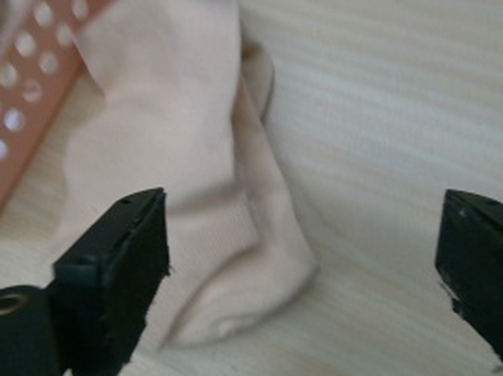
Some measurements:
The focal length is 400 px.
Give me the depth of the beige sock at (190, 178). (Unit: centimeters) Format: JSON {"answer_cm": 18.7}
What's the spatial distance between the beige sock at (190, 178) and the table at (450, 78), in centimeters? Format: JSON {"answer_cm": 12.7}
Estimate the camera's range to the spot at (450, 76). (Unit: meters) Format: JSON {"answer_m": 0.179}
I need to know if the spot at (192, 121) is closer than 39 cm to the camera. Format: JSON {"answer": true}
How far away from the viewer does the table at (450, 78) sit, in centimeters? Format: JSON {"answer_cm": 17.9}
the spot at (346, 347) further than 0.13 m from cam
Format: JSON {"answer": true}
